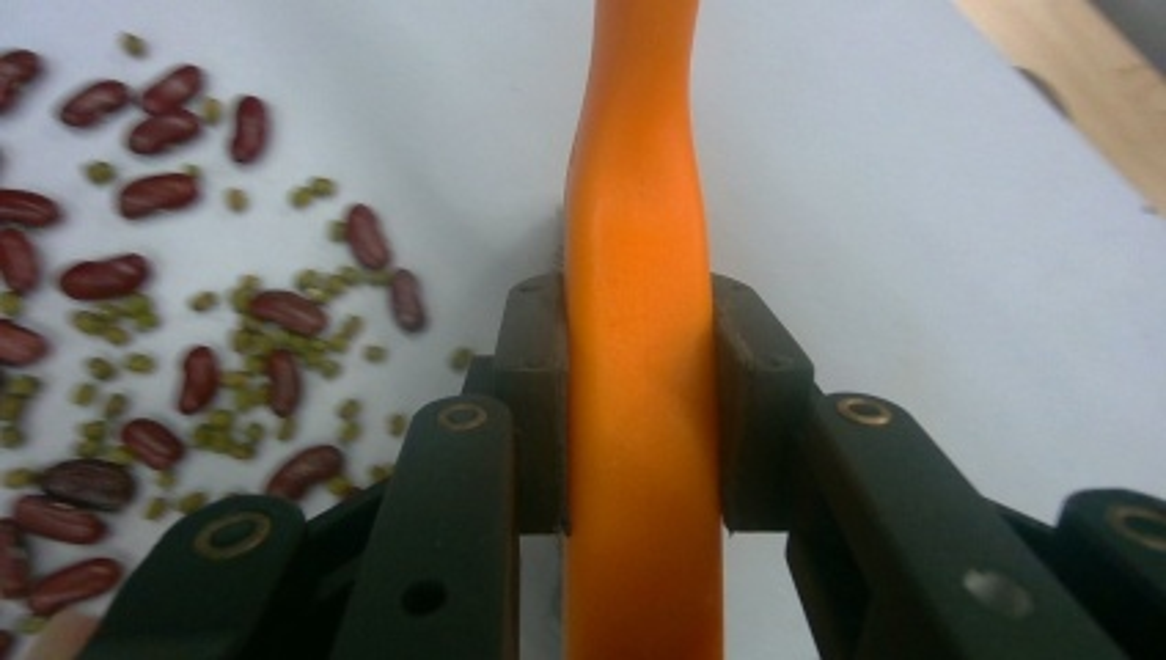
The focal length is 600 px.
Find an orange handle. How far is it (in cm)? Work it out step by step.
Position in the image: (642, 595)
Endpoints: (570, 330), (710, 330)
Size in pixels = 710 − 570 = 140 px
True size ≈ 1.9 cm
Distance = focal length × true size ÷ size in pixels = 600 × 1.9 ÷ 140 = 8.1 cm
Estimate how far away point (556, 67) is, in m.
0.17
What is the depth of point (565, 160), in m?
0.17
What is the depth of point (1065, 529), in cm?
5.9
